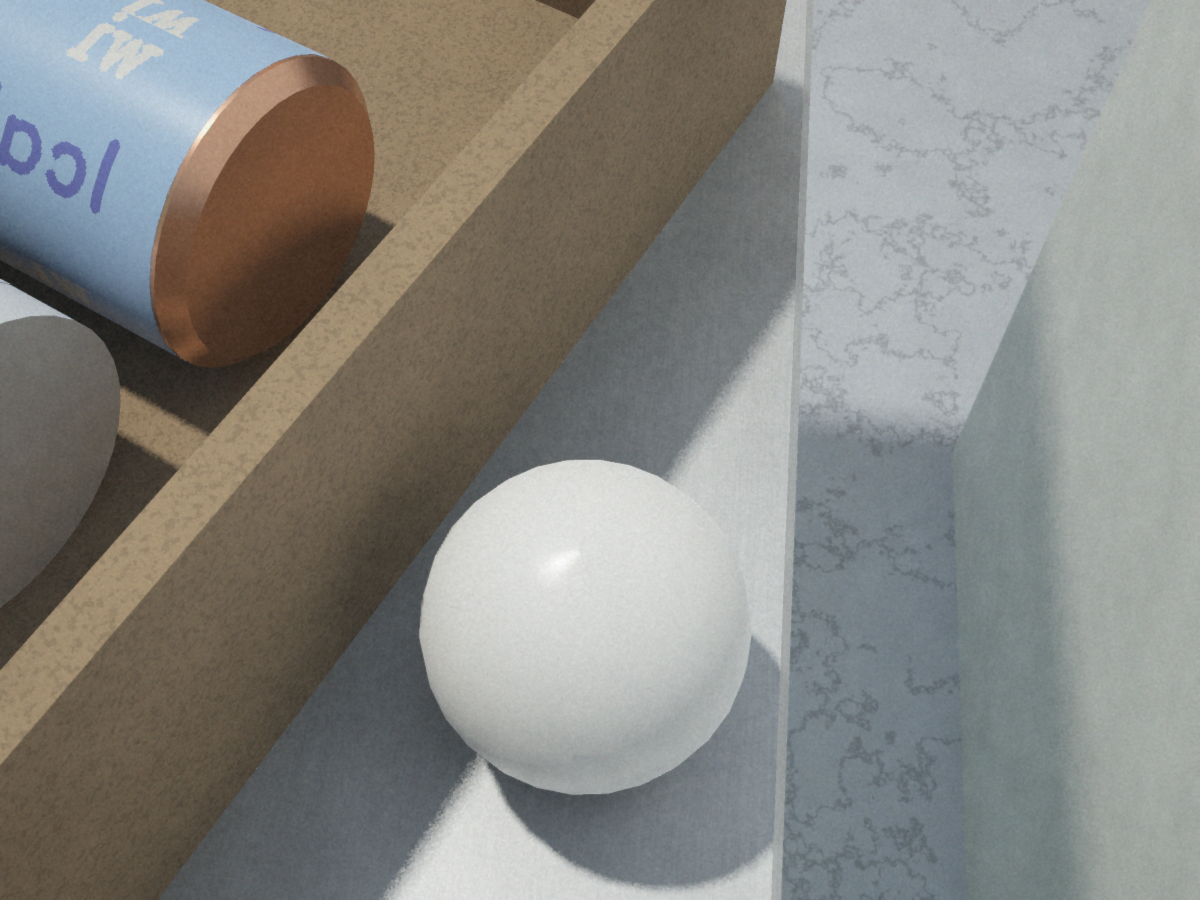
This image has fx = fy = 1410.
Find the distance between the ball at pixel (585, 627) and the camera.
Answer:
about 21.4 cm
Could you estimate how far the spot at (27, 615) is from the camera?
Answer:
about 26.9 cm
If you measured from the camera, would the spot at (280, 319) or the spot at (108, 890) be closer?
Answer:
the spot at (108, 890)
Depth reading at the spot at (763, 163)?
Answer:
about 33.8 cm
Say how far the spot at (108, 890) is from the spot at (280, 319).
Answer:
about 11.9 cm
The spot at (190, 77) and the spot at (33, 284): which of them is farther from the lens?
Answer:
the spot at (33, 284)
